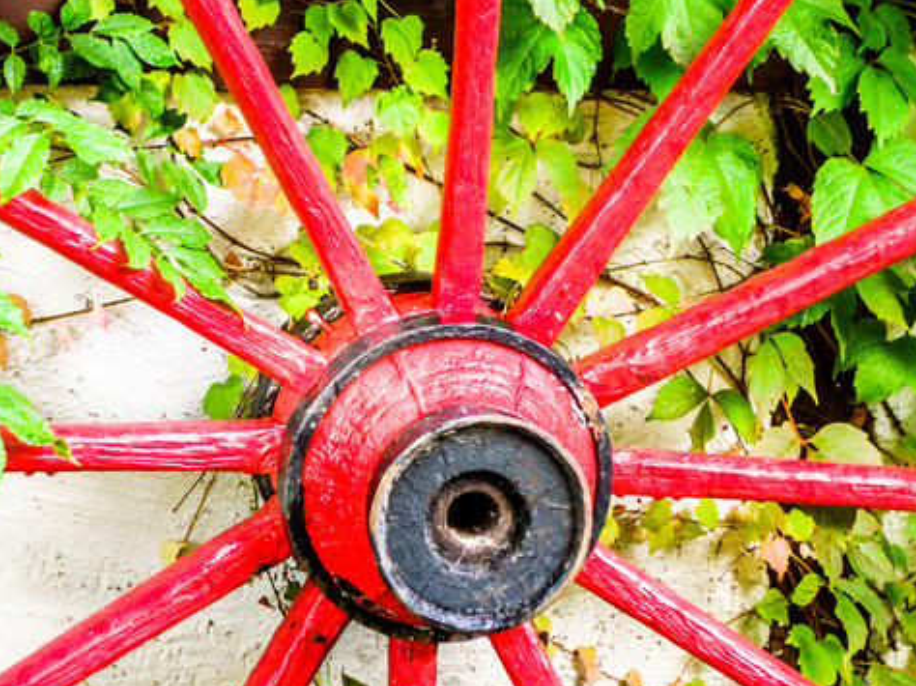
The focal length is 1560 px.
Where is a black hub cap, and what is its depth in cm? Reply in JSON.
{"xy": [457, 497], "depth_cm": 81.0}
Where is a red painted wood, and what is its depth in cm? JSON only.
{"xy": [20, 455], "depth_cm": 84.3}
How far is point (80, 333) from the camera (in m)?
1.11
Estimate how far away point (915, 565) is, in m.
1.24
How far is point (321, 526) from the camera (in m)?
0.85
